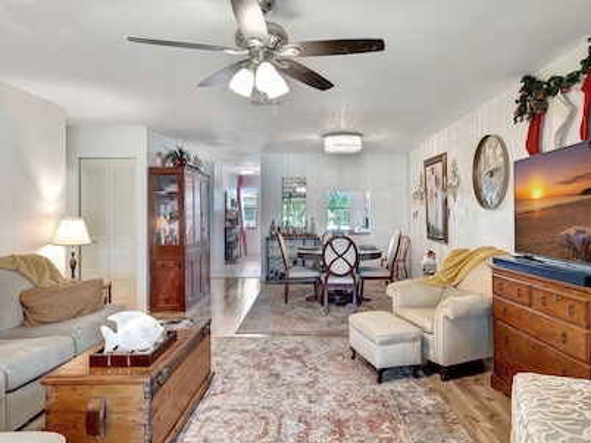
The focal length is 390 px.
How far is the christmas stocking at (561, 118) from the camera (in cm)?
279.5
